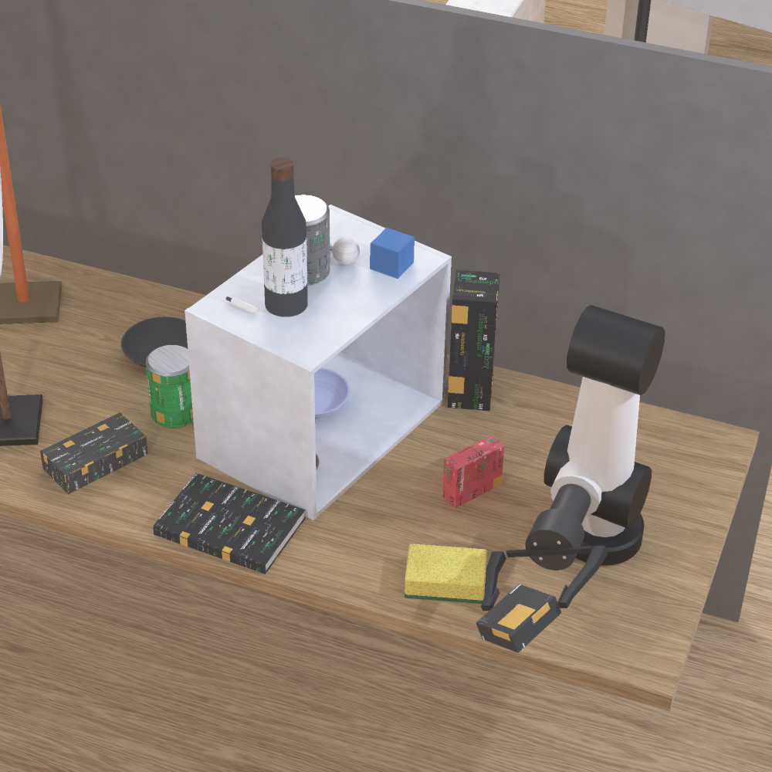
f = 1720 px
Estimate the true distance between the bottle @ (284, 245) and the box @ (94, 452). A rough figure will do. 0.5 metres
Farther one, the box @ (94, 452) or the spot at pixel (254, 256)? the spot at pixel (254, 256)
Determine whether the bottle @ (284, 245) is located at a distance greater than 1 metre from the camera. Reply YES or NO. YES
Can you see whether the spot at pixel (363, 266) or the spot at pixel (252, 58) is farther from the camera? the spot at pixel (252, 58)
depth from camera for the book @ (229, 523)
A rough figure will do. 2.4 metres
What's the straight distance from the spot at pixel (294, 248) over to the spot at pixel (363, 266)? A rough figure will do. 0.2 metres
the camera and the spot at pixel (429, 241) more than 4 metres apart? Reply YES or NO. NO
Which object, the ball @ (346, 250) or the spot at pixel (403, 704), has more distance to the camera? the spot at pixel (403, 704)
